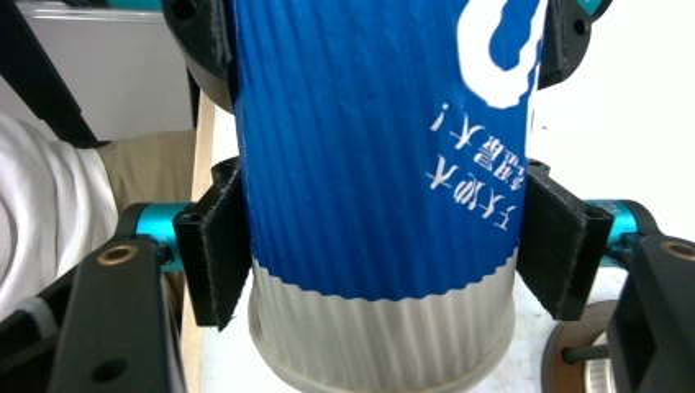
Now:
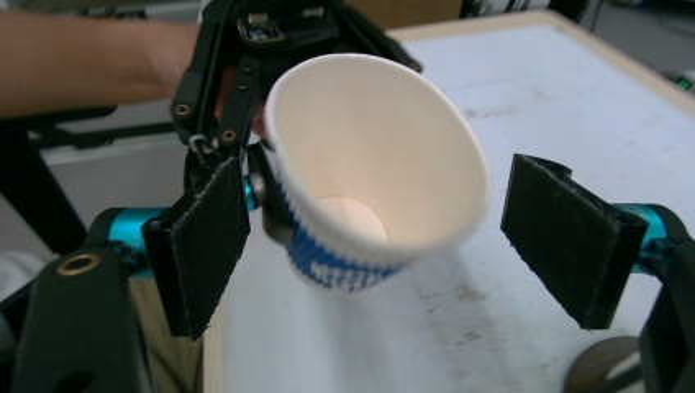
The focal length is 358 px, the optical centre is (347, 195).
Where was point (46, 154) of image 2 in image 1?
[29, 7]
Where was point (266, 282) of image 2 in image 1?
hidden
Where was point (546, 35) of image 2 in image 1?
out of view
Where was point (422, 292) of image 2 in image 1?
hidden
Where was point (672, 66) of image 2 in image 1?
out of view
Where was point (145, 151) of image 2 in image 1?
[144, 22]
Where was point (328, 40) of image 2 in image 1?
out of view
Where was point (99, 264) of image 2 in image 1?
on the gripper
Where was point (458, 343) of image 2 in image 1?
hidden
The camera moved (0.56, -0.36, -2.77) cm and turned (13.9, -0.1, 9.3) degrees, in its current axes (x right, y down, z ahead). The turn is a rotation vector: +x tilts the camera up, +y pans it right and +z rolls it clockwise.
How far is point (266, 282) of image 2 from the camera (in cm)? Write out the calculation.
Same point in image 1: hidden, so can't triangulate
Depth by eye ~ 26.7 cm
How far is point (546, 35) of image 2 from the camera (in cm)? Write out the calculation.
Same point in image 1: out of view, so can't triangulate
Depth by eye ~ 53.2 cm
